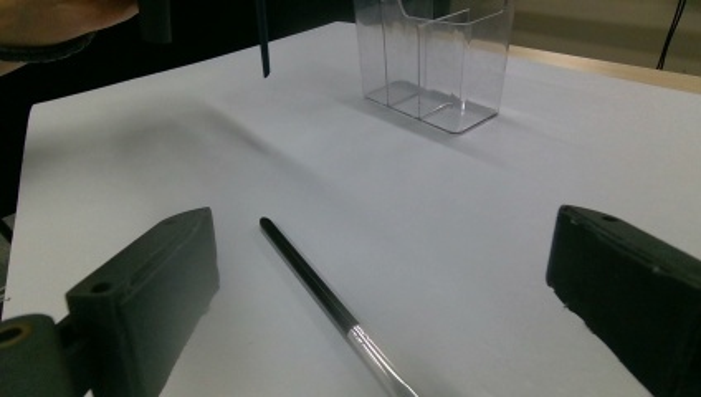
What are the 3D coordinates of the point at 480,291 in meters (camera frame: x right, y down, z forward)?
(0.063, 0.045, 0.173)

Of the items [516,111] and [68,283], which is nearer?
[68,283]

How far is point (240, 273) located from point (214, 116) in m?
0.237

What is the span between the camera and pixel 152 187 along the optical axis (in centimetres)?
28.6

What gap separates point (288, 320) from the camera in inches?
6.85

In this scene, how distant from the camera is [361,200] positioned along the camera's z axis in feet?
0.786

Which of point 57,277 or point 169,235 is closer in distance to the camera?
point 169,235

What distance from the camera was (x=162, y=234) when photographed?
0.067m

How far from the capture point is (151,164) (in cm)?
31.5

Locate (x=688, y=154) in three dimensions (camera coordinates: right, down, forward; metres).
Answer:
(0.224, -0.029, 0.236)

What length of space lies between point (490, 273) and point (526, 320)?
0.093 feet

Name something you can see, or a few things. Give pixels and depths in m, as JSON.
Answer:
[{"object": "slim black silver-banded brush", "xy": [326, 298], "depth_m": 0.175}]

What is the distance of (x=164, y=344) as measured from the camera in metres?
0.057

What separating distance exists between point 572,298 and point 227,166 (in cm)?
26.8

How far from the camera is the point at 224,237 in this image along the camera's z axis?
0.748 feet

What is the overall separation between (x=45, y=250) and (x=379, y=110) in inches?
11.08

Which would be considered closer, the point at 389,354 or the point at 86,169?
the point at 389,354

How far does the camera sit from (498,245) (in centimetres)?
19.4
